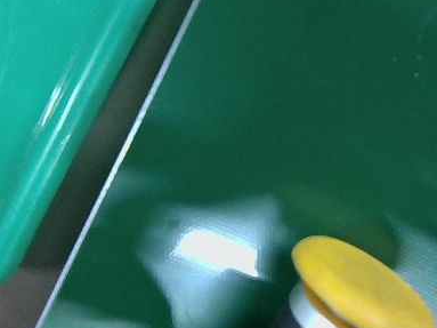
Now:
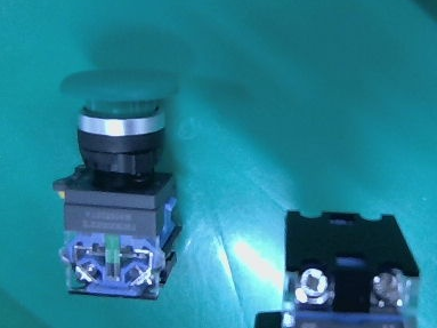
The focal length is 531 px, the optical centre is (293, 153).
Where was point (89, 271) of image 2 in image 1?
out of view
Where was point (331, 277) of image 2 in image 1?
out of view
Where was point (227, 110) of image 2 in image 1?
out of view
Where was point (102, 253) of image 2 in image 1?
out of view
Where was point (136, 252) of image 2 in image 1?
out of view
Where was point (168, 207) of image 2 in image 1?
out of view
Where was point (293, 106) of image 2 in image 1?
out of view
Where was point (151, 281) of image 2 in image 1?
out of view
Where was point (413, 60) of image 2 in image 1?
out of view
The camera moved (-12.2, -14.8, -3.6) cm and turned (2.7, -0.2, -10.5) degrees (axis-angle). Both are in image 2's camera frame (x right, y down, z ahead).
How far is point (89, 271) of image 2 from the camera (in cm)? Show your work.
Match in image 1: out of view, so can't triangulate
Depth: about 19.1 cm
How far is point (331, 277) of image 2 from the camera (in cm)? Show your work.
Match in image 1: out of view, so can't triangulate
Depth: about 11.7 cm
